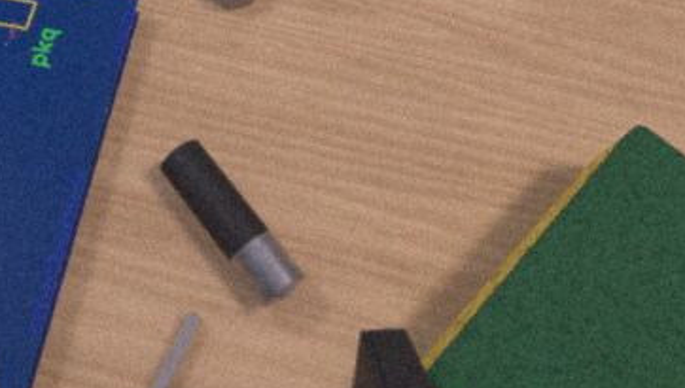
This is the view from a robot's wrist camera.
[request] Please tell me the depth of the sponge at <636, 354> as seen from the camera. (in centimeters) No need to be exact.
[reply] 20 cm
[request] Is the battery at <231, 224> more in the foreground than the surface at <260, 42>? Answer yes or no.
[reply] yes
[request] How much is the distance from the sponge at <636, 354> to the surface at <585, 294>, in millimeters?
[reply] 17 mm
